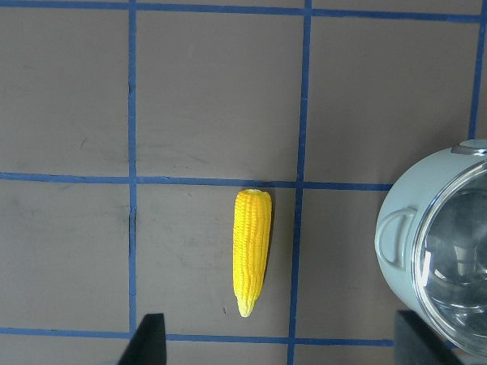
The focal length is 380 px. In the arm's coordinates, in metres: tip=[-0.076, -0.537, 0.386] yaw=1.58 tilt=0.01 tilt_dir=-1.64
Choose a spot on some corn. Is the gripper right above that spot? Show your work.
Corn: at (253, 207)
Spot straight below the gripper: (258, 202)
Offset right in the picture: about -0.007 m
Offset up in the picture: about -0.006 m
Picture right, in the arm's axes = (cos(yaw), sin(yaw)) = (cos(1.58), sin(1.58)) = (-0.009, 1.000)
Picture up, in the arm's axes = (-sin(yaw), cos(yaw)) = (-1.000, -0.009)
Move = offset right * picture right + offset up * picture up = -0.007 * (-0.009, 1.000) + (-0.006) * (-1.000, -0.009) = (0.006, -0.007) m
New position = tip + move = (-0.076, -0.537) + (0.006, -0.007) = (-0.070, -0.544) m
Length of the move = sqrt(0.006^2 + (-0.007)^2) = 0.009 m
Lined up (within 0.02 m)? 0.009 < 0.02, so yes
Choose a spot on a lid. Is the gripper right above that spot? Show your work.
Lid: at (458, 250)
Spot straight below the gripper: (258, 202)
Offset right in the picture: about 0.269 m
Offset up in the picture: about -0.066 m
Picture right, in the arm's axes = (cos(yaw), sin(yaw)) = (cos(1.58), sin(1.58)) = (-0.009, 1.000)
Picture up, in the arm's axes = (-sin(yaw), cos(yaw)) = (-1.000, -0.009)
Move = offset right * picture right + offset up * picture up = 0.269 * (-0.009, 1.000) + (-0.066) * (-1.000, -0.009) = (0.064, 0.270) m
New position = tip + move = (-0.076, -0.537) + (0.064, 0.270) = (-0.012, -0.267) m
Length of the move = sqrt(0.064^2 + 0.270^2) = 0.277 m
Lined up (within 0.02 m)? 0.277 >= 0.02, so no
